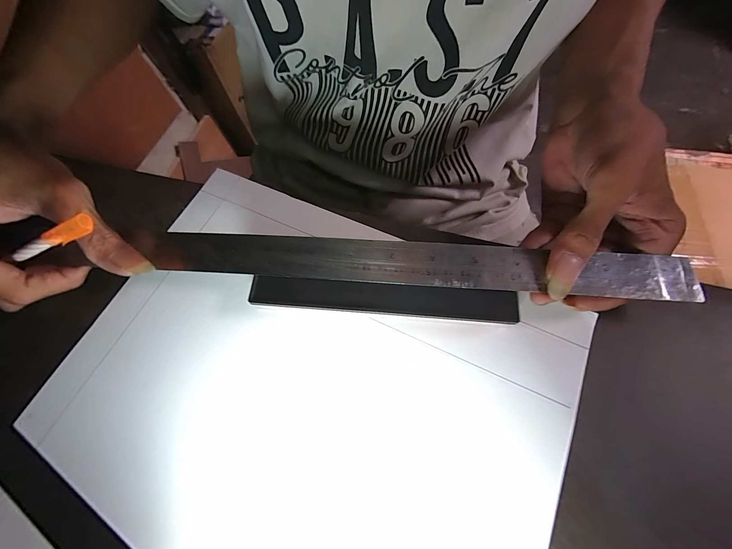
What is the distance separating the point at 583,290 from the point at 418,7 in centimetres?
20.6

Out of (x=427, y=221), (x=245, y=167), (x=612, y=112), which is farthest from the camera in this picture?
(x=245, y=167)

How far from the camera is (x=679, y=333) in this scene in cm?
18.8

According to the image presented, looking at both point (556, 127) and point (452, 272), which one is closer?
point (452, 272)

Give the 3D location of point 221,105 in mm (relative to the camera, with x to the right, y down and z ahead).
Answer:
(-471, -553, 1009)

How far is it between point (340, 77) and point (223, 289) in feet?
0.652

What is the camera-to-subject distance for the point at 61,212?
0.607 ft

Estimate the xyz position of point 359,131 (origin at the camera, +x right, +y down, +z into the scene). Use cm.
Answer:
(-0.7, -13.4, 29.0)

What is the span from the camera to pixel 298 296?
188mm

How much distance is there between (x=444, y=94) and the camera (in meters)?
0.238

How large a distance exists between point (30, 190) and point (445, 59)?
0.919 ft

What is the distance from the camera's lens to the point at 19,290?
0.183m

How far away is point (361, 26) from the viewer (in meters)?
0.209

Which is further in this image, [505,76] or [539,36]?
[505,76]

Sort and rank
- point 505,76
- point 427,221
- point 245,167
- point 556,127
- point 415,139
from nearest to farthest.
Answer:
point 556,127, point 505,76, point 415,139, point 427,221, point 245,167

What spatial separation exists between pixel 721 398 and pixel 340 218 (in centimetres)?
25.8

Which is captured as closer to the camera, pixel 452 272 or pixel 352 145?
pixel 452 272

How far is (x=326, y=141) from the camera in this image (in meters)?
0.309

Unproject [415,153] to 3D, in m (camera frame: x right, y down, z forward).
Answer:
(0.048, -0.118, 0.301)

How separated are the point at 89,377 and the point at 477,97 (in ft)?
1.149

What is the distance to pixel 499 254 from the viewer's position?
18.9 cm

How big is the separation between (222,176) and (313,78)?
0.407ft

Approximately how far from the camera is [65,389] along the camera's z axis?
7.75 inches
